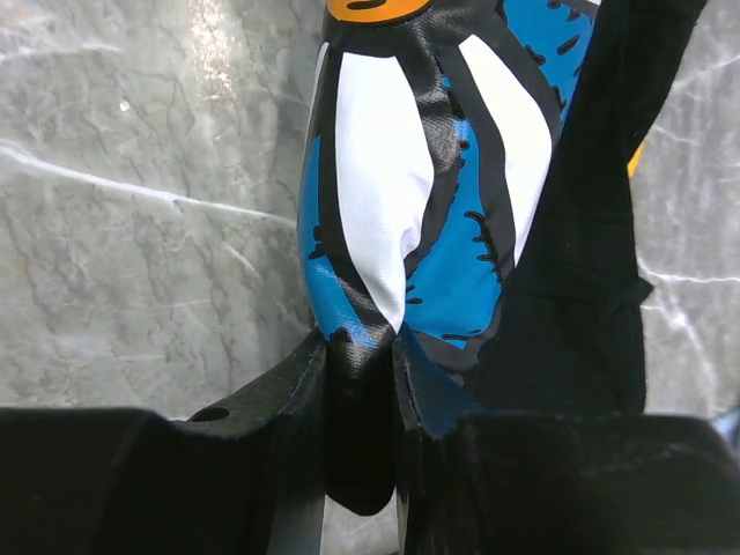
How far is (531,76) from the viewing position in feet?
0.41

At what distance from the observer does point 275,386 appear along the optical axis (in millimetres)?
90

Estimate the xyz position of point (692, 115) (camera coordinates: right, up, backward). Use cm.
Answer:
(17.6, 9.0, -25.3)

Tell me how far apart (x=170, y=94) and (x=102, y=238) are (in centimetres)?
4.9

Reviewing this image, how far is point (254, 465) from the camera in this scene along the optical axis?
0.183 ft

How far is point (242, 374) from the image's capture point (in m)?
0.16

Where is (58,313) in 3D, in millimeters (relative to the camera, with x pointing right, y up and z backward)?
(-97, -12, -136)

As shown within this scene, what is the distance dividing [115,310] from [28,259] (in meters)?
0.03

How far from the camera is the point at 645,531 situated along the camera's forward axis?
0.03 metres

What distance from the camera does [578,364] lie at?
0.20m

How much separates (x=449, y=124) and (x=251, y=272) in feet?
0.28

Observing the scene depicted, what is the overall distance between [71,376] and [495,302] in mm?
137

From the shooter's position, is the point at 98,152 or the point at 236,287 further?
the point at 236,287

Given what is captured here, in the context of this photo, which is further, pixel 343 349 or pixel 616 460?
pixel 343 349

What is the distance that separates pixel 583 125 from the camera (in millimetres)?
194

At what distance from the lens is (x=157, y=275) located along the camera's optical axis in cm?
14.6

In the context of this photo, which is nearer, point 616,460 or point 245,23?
point 616,460
